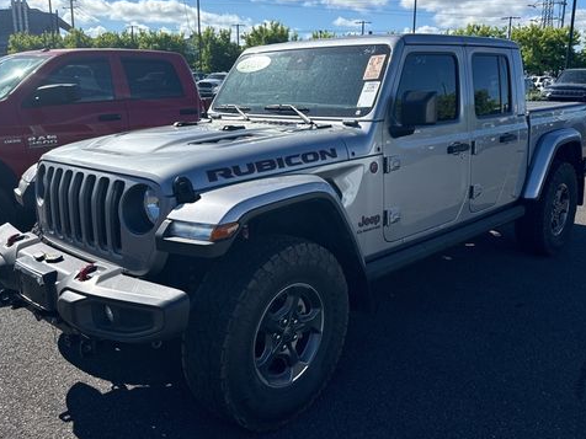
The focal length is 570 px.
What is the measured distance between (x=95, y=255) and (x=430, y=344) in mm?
2179

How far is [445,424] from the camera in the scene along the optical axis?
9.50ft

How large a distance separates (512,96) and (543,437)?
3.00 meters

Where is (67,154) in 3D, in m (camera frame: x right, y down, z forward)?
(-1.27, -0.37, 3.27)

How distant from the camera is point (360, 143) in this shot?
334cm

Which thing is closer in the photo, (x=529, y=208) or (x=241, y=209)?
(x=241, y=209)

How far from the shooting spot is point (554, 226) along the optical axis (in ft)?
18.4

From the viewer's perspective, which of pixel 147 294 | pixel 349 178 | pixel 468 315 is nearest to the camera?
pixel 147 294

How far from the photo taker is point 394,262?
3.64 metres

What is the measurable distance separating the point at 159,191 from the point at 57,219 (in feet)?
2.95

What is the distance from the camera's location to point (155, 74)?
6756mm

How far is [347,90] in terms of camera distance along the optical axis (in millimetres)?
3649

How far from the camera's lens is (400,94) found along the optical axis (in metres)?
3.62

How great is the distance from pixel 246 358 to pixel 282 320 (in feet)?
1.05

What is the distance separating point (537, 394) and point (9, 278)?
9.63ft

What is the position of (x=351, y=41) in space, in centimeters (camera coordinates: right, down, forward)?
(40, -122, 385)

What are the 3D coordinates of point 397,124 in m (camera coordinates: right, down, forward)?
(0.65, -0.59, 3.51)

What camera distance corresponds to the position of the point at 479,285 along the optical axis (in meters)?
4.77

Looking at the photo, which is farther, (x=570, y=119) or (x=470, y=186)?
(x=570, y=119)

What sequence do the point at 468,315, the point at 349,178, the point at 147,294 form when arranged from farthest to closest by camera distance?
the point at 468,315 > the point at 349,178 > the point at 147,294

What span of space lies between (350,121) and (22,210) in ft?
7.15

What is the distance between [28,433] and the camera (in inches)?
115

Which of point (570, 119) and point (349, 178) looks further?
point (570, 119)
